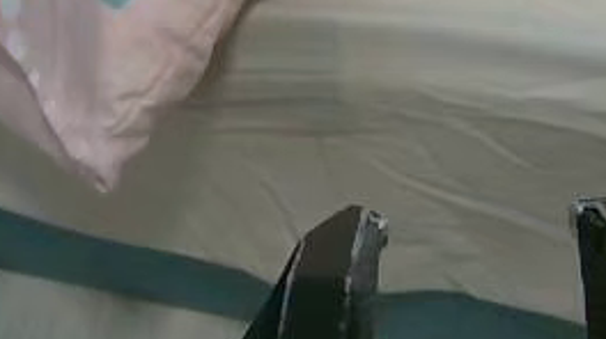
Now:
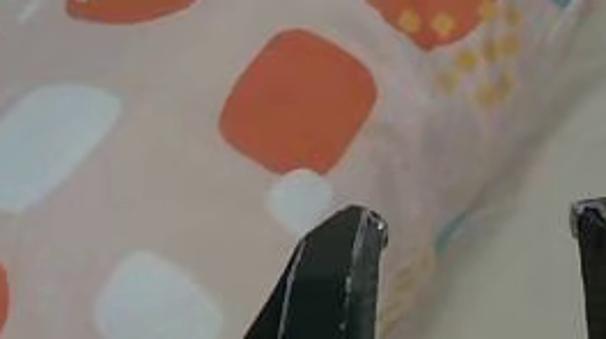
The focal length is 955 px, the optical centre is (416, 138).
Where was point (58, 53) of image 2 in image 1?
out of view
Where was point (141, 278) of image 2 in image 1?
out of view
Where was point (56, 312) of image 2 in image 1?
out of view
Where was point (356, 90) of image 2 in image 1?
out of view
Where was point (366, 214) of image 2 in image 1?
on the gripper
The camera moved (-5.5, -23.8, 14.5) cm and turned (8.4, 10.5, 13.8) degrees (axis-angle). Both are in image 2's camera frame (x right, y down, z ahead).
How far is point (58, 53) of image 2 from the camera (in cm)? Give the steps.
Same point in image 1: out of view, so can't triangulate
Depth: about 37.2 cm
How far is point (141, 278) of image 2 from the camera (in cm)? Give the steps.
Same point in image 1: out of view, so can't triangulate
Depth: about 31.6 cm
